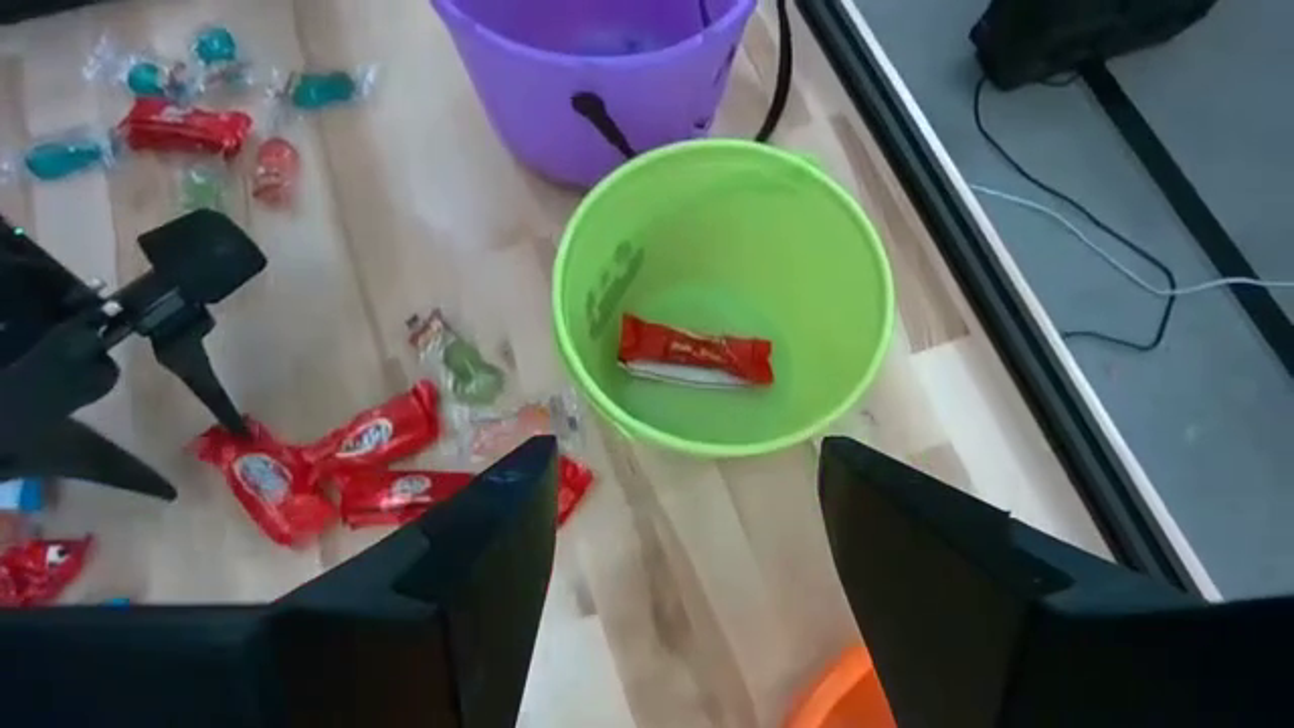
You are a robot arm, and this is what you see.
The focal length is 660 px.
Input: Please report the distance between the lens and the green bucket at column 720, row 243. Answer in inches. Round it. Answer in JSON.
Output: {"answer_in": 15}
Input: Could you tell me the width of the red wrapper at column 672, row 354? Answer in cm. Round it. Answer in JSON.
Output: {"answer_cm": 3}
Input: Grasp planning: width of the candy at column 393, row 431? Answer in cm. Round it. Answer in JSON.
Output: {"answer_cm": 3}
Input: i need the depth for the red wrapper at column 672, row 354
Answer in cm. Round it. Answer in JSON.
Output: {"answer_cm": 37}
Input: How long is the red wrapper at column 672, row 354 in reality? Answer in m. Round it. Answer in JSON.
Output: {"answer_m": 0.09}
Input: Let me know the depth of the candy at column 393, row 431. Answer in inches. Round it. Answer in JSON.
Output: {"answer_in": 14}
